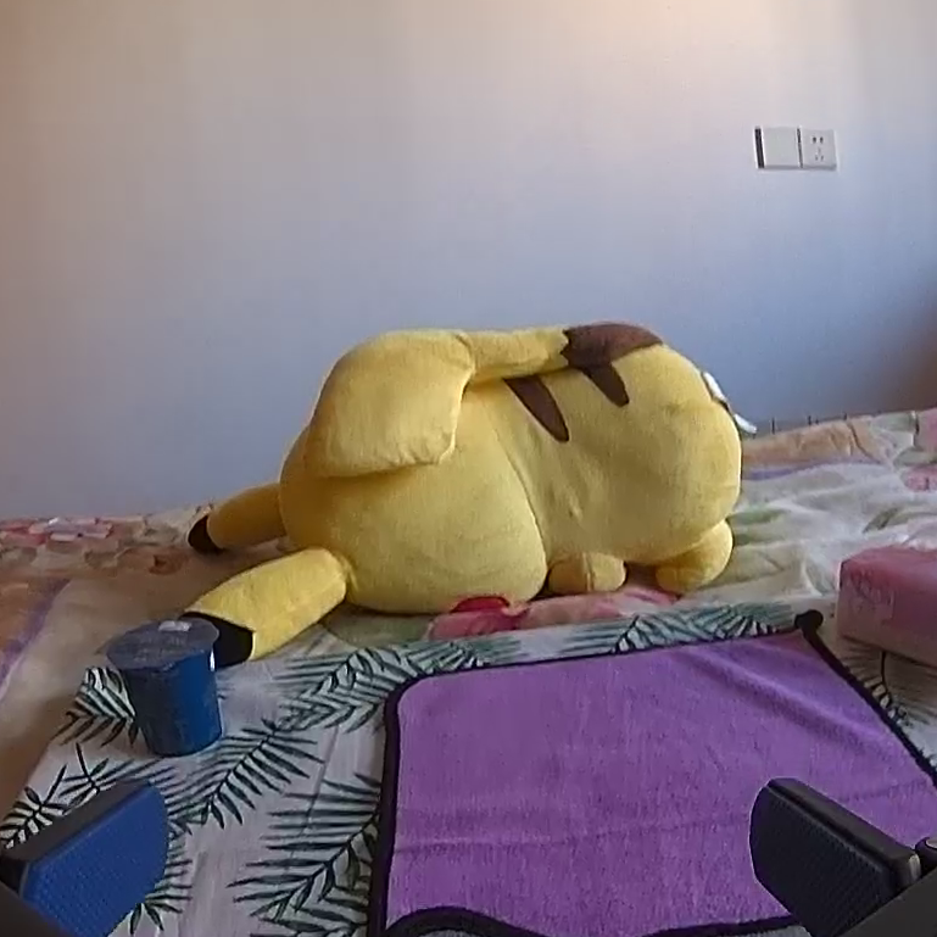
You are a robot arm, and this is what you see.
> Facing the camera, which way do I nudge the blue cup so it gets nearer the yellow plush toy, my right or left?
A) left
B) right
A
> Would pulling the blue cup toward the yellow plush toy mean dragging it to the left in the image?
A) yes
B) no
B
> Treated as a south-up map, would the blue cup lie to the south of the yellow plush toy?
A) no
B) yes
A
> If the picture were flipped upside down, would the blue cup be above the yellow plush toy?
A) yes
B) no
A
